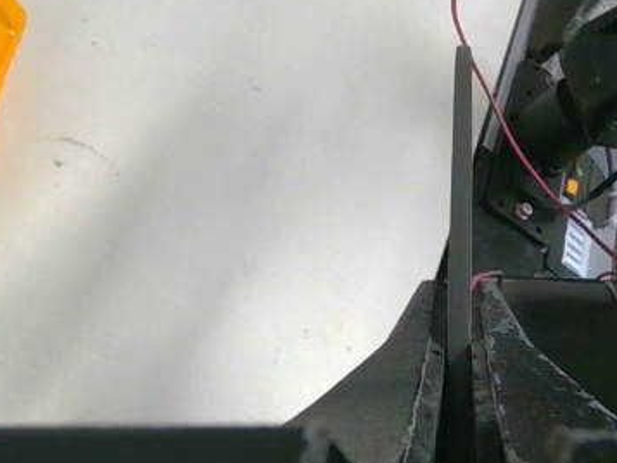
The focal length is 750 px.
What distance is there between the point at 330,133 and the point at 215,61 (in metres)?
0.090

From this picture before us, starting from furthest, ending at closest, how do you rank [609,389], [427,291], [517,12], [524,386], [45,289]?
[517,12] > [45,289] > [609,389] > [427,291] > [524,386]

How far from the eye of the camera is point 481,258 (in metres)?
0.553

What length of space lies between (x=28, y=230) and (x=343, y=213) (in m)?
0.187

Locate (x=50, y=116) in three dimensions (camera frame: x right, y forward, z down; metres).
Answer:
(-0.136, 0.445, -0.063)

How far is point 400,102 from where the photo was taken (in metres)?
0.580

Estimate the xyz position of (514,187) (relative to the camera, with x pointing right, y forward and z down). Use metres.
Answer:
(0.168, 0.597, -0.036)

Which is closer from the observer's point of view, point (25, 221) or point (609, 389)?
point (609, 389)

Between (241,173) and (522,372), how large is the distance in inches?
15.82

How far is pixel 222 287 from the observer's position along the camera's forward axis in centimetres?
44.6

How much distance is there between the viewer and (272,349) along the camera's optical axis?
1.454ft

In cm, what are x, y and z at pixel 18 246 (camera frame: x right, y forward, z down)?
(-13.8, 40.7, 0.7)

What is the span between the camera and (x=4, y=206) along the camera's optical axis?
1.353ft

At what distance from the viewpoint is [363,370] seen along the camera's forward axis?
0.326ft

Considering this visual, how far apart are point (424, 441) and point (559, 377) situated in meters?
0.025

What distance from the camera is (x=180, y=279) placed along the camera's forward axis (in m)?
0.437

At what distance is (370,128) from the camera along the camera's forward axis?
55.4 cm

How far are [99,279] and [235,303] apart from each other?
7.3cm

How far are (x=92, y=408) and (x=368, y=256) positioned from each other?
19.3 centimetres

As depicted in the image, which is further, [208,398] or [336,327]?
[336,327]

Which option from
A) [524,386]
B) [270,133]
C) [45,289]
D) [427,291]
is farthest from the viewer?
[270,133]

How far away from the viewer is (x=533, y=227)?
587 millimetres

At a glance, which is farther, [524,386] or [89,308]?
[89,308]
